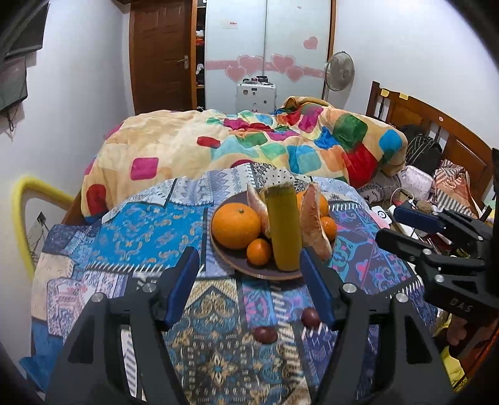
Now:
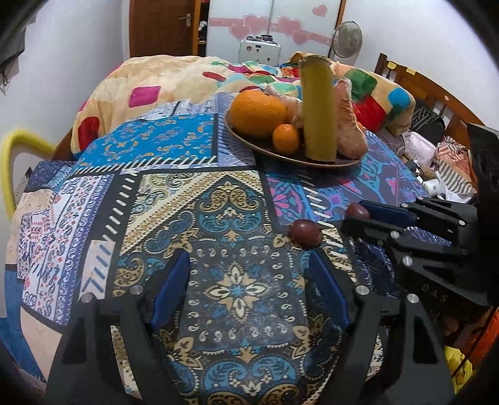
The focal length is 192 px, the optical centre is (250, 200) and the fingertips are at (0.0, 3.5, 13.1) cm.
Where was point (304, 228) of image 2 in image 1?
[263, 333]
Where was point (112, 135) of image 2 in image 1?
[119, 229]
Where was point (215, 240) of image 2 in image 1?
[204, 337]
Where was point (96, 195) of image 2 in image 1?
[117, 294]
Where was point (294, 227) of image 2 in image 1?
[256, 332]
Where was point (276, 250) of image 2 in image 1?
[244, 344]
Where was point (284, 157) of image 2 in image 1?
[255, 270]
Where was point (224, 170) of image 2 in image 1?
[210, 280]
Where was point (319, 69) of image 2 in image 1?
[282, 198]
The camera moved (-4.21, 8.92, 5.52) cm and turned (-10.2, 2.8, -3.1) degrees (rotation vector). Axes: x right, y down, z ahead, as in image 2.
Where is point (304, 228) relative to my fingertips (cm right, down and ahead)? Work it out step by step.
Match in image 1: (263, 333)
Lens distortion: too large to triangulate
Estimated depth ≈ 13.5 cm
Right of the camera = (x - centre x) · depth / focal length = (304 - 250) · 13.5 / 192 = 3.8 cm
Down from the camera = (y - centre y) · depth / focal length = (228 - 200) · 13.5 / 192 = 2.0 cm
From the fingertips = (right, down, depth) - fingertips = (3.8, 2.0, 13.5) - (0.0, 3.5, 13.1) = (3.8, -1.5, 0.4) cm
If I closed now, would that point be between the fingertips? maybe
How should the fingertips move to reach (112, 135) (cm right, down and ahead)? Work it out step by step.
Match in image 1: (119, 229)
Lens distortion: too large to triangulate
Estimated depth ≈ 22.4 cm
Right of the camera ≈ -20.9 cm
Down from the camera ≈ -9.9 cm
From the fingertips = (right, down, depth) - fingertips = (-20.9, -9.9, 22.4) - (0.0, 3.5, 13.1) = (-20.9, -13.4, 9.3) cm
If I closed now, would that point be between the fingertips? no
